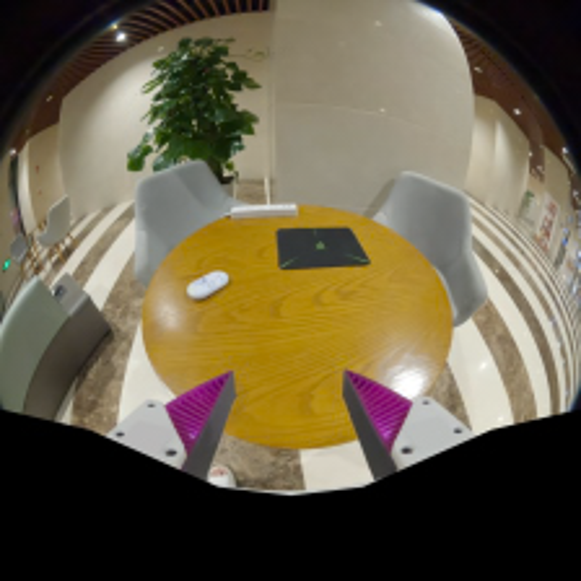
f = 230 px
Prompt: So how far away from us is the marble floor at (x=260, y=457) in this picture, in cm? Tell me briefly.
Response: Close to 84.5 cm.

Prompt: Give the depth of the spot at pixel (x=133, y=418) relative to the camera. Answer in cm. Tell me briefly.
Response: Roughly 7.4 cm from the viewpoint.

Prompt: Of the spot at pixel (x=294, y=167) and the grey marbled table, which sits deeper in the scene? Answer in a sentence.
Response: I don't see any grey marbled table in this image.

Prompt: Find the depth of the spot at pixel (x=455, y=320). Answer in cm. Tell me briefly.
Response: About 89.3 cm.

Prompt: how about the white mouse, is it farther than 100 cm from the camera
Yes or no?
Response: no

Prompt: Is a round wooden table visible? Yes or no?
Response: yes

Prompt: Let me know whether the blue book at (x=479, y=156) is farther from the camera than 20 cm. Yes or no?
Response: I can't see the blue book here.

